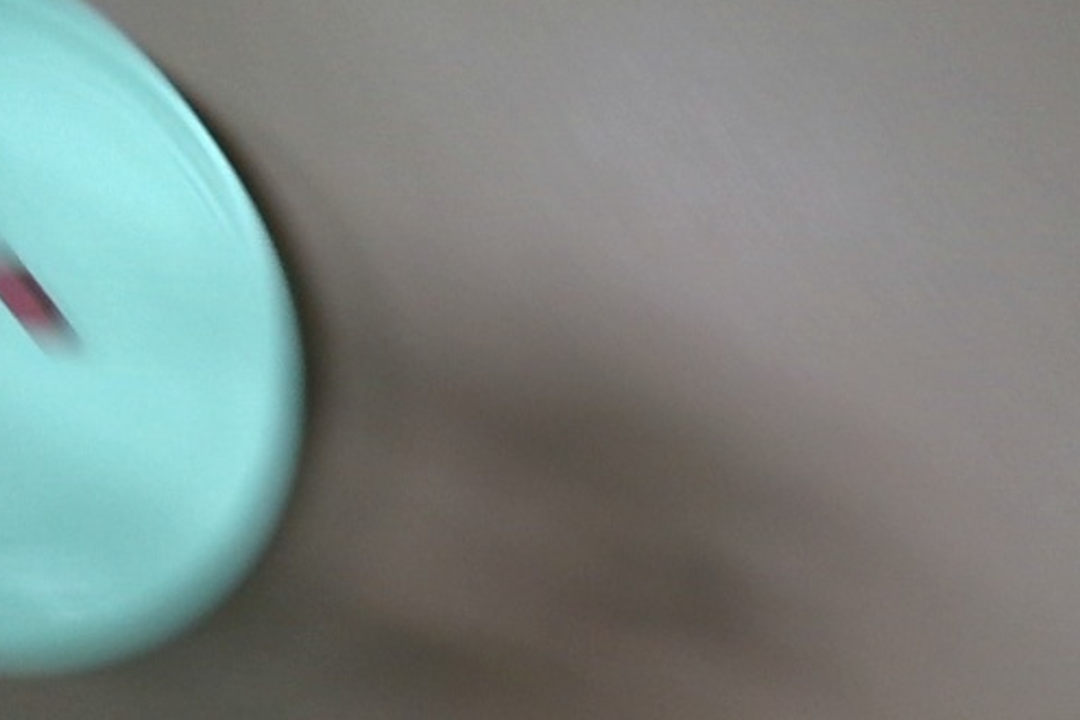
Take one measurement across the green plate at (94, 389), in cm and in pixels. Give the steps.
Real span: about 19.3 cm
Edges: (122, 36), (122, 657)
Span in the image = 657 - 36 = 621 px
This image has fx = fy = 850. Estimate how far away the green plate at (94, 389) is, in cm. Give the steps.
Depth = focal length * real span / span in the image = 850 * 19.3 / 621 = 26.4 cm
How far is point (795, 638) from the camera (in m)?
0.288
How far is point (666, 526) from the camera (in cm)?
27.8
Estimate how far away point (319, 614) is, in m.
0.285
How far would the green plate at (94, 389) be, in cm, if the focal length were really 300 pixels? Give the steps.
Depth = focal length * real span / span in the image = 300 * 19.3 / 621 = 9.3 cm
